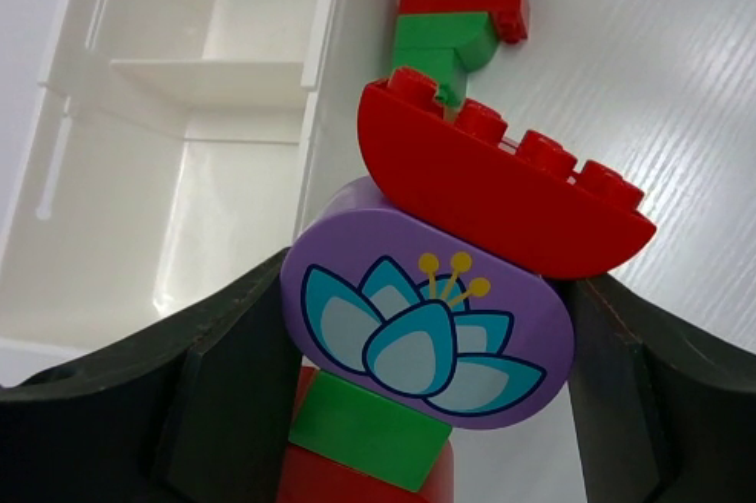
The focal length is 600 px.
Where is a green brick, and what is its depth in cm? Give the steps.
Location: (347, 422)
Endpoints: (303, 405), (435, 462)
Size in pixels = √((435 − 303)² + (462 − 405)²) = 144 px
Real size ≈ 3.1 cm
Distance from the camera = focal length × real size / size in pixels = 600 × 3.1 / 144 = 12.9 cm
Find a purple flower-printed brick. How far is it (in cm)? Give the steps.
Location: (397, 307)
Endpoints: (295, 244), (554, 394)
Size in pixels = √((554 − 295)² + (394 − 244)²) = 299 px
Real size ≈ 6.2 cm
Distance from the camera = focal length × real size / size in pixels = 600 × 6.2 / 299 = 12.4 cm
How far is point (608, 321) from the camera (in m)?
0.10
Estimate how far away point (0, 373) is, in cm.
35.4
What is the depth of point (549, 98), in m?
0.31
